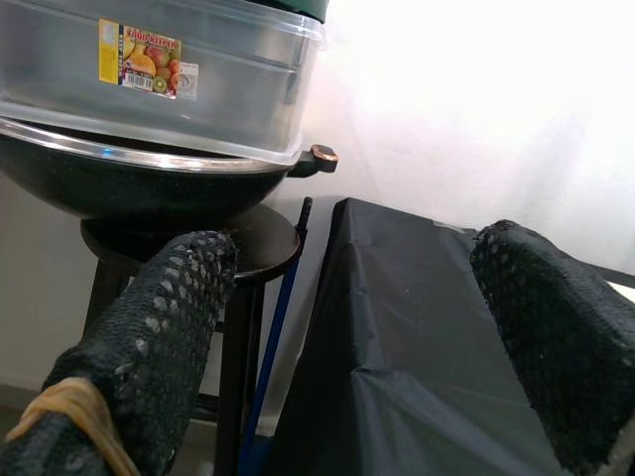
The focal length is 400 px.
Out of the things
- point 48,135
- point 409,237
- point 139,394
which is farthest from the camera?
point 409,237

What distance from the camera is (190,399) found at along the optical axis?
75mm

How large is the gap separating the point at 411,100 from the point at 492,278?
63.5cm

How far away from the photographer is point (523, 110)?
671 millimetres

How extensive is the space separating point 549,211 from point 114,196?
71.4 centimetres

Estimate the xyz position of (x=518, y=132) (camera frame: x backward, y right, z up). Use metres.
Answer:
(-0.684, 0.349, 0.172)

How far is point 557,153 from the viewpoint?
0.694 metres

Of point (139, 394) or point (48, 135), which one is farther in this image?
point (48, 135)

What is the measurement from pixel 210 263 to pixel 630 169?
0.847m

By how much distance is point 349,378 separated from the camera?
0.290 m

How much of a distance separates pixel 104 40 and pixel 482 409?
0.446 meters

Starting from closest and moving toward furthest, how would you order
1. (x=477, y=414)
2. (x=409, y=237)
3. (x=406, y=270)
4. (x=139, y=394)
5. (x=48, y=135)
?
(x=139, y=394)
(x=477, y=414)
(x=48, y=135)
(x=406, y=270)
(x=409, y=237)

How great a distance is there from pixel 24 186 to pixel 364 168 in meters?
0.496

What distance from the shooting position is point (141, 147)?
1.339 ft

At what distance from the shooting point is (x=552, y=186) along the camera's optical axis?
2.349 feet

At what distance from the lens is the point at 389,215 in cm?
68.8

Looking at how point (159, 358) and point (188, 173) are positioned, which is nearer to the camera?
point (159, 358)

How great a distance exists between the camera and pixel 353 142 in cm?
69.5

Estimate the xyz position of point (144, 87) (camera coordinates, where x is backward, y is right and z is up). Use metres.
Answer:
(-0.400, -0.170, 0.145)

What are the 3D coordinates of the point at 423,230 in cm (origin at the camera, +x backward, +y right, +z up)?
(-65.6, 17.7, 0.3)

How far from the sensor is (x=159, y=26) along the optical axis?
373 millimetres

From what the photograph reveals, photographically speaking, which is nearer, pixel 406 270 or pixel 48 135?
pixel 48 135

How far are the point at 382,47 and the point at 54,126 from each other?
47.7 centimetres
